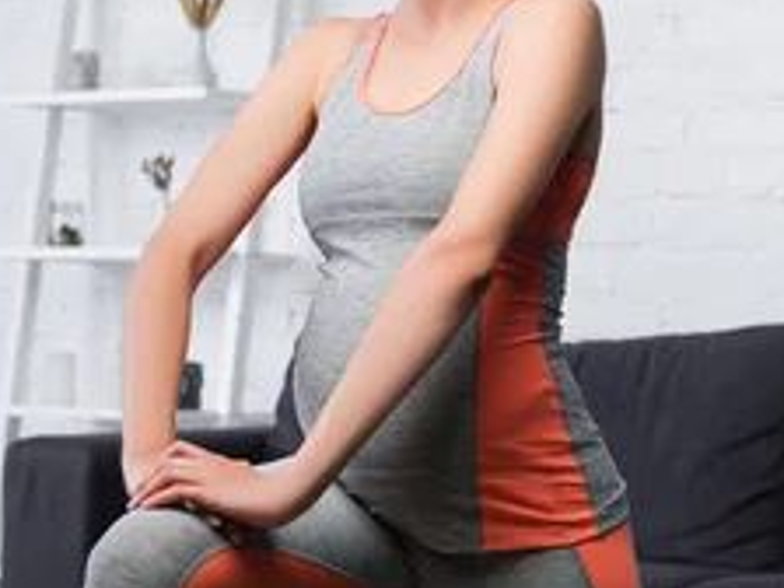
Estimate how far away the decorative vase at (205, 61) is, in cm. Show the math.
Opposite edges: (199, 29), (210, 93)
Physical size: about 12.5 cm
Apparent size = sqrt((210 - 199)^2 + (93 - 29)^2) = 65 px
Focal length: about 2800 px
Depth = focal length * physical size / apparent size = 2800 * 12.5 / 65 = 538.5 cm
